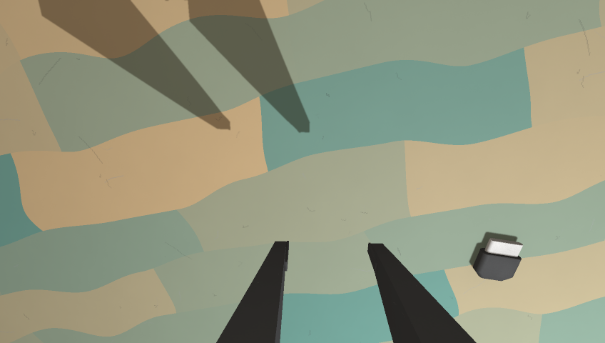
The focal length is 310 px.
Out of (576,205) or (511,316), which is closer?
(576,205)

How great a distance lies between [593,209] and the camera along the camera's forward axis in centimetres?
25.2

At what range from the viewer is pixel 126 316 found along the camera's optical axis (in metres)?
0.303

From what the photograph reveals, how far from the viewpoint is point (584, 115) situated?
226mm

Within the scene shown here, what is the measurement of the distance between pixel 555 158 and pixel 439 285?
13.9 cm

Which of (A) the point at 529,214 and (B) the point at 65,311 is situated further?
(B) the point at 65,311

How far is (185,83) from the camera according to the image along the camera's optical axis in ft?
0.735

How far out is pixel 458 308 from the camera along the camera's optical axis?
0.954 feet

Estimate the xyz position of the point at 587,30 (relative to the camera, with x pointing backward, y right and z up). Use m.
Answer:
(-0.207, 0.189, 0.094)

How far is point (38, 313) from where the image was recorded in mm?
303

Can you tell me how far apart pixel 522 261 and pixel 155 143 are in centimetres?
32.2

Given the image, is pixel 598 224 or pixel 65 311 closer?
pixel 598 224

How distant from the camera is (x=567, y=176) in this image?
243 mm

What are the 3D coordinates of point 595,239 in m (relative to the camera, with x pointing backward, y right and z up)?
(-0.262, 0.246, -0.057)

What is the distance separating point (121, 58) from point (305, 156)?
0.148 metres

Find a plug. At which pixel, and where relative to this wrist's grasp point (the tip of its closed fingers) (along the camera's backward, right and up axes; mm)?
[498, 259], offset (-81, 148, -31)

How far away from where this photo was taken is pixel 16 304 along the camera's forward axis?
0.300 m

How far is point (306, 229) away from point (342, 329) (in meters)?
0.116
